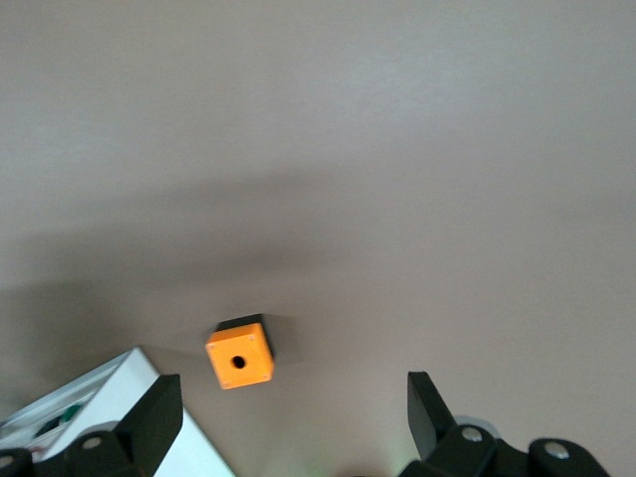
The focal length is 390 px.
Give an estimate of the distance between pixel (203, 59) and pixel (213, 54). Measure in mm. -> 15 mm
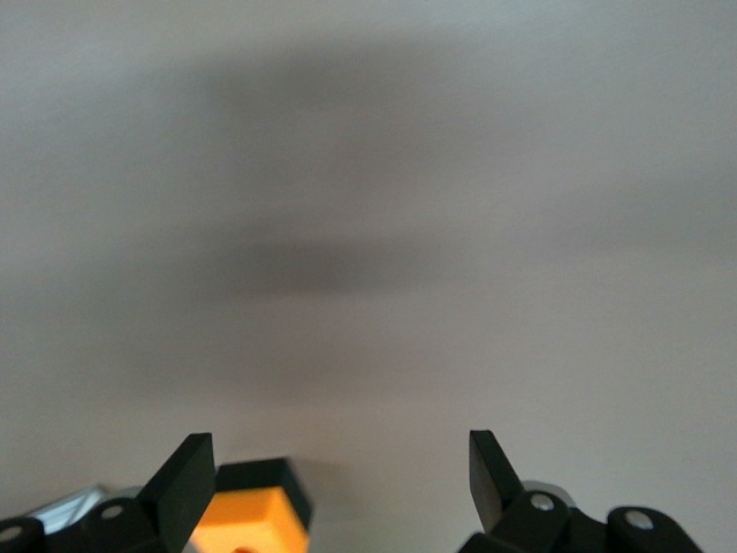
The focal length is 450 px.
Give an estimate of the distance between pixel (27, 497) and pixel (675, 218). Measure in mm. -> 634 mm
